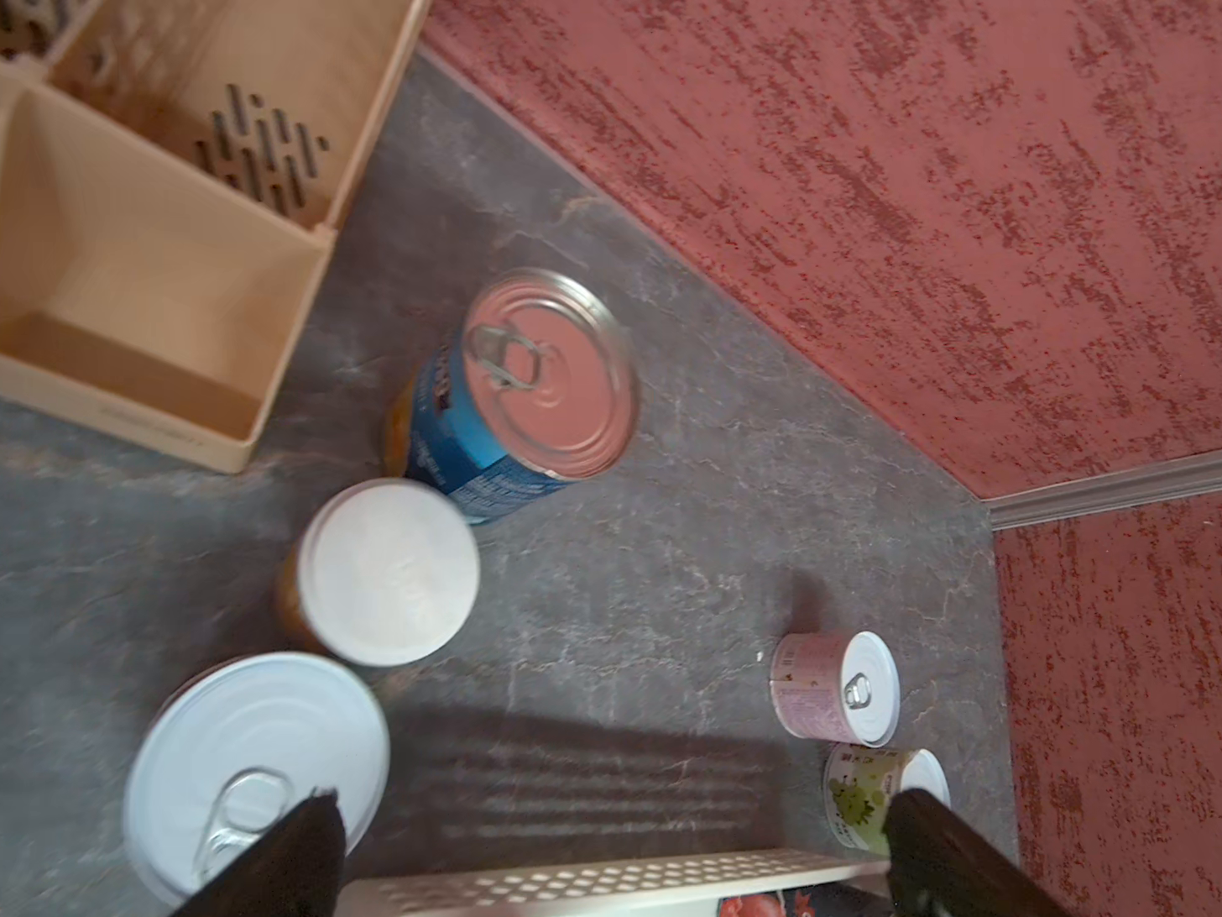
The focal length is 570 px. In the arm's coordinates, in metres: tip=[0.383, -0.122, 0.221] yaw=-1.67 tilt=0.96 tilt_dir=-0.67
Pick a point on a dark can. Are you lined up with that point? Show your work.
Dark can: pixel (511, 417)
Spot straight below the gripper: (368, 748)
Offset right in the image ≈ 0.027 m
Offset up in the image ≈ 0.113 m
Image right, in the arm's axes = (cos(yaw), sin(yaw)) = (cos(-1.67), sin(-1.67)) = (-0.099, -0.995)
Image up, in the arm's axes = (-sin(yaw), cos(yaw)) = (0.995, -0.099)
Move = offset right × image right + offset up × image up = 0.027 × (-0.099, -0.995) + 0.113 × (0.995, -0.099) = (0.110, -0.038) m
Target = tip + move = (0.383, -0.122) + (0.110, -0.038) = (0.493, -0.160) m
Length of the move = √(0.110² + (-0.038)²) = 0.116 m
Lined up (within 0.02 m)? 0.116 ≥ 0.02, so no
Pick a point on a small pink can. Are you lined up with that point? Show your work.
Small pink can: pixel (835, 677)
Spot straight below the gripper: (368, 748)
Offset right in the image ≈ 0.310 m
Offset up in the image ≈ 0.024 m
Image right, in the arm's axes = (cos(yaw), sin(yaw)) = (cos(-1.67), sin(-1.67)) = (-0.099, -0.995)
Image up, in the arm's axes = (-sin(yaw), cos(yaw)) = (0.995, -0.099)
Move = offset right × image right + offset up × image up = 0.310 × (-0.099, -0.995) + 0.024 × (0.995, -0.099) = (-0.007, -0.311) m
Target = tip + move = (0.383, -0.122) + (-0.007, -0.311) = (0.376, -0.433) m
Length of the move = √((-0.007)² + (-0.311)²) = 0.311 m
Lined up (within 0.02 m)? 0.311 ≥ 0.02, so no
